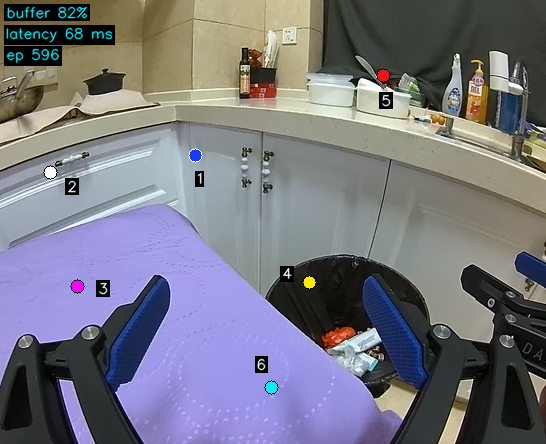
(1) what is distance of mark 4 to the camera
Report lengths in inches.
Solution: ~19.0 in
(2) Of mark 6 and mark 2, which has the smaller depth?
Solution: Mark 6
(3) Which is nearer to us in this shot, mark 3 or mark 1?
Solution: Mark 3
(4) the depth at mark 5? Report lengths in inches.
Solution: ~33.7 in
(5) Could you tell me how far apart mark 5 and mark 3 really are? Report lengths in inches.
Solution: ~44.9 in
